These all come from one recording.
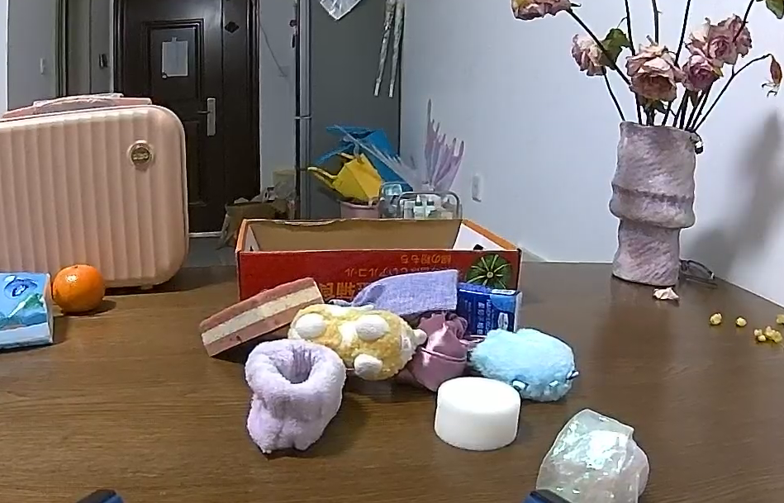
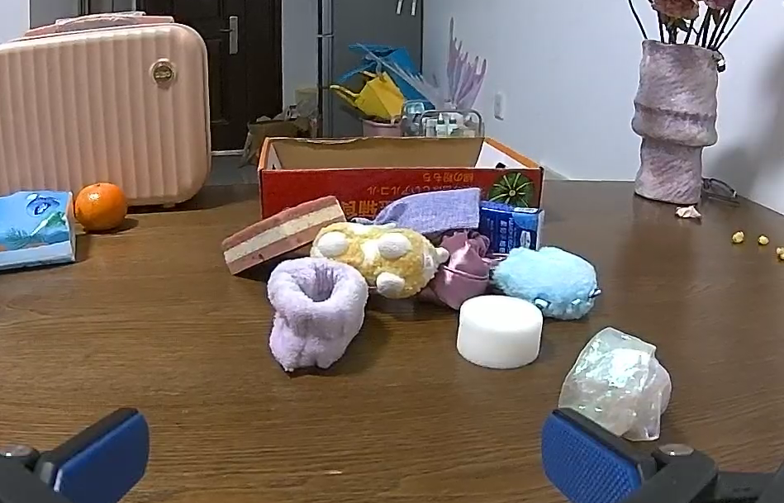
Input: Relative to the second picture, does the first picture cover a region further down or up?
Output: Up
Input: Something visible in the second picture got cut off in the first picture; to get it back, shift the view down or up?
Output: Down
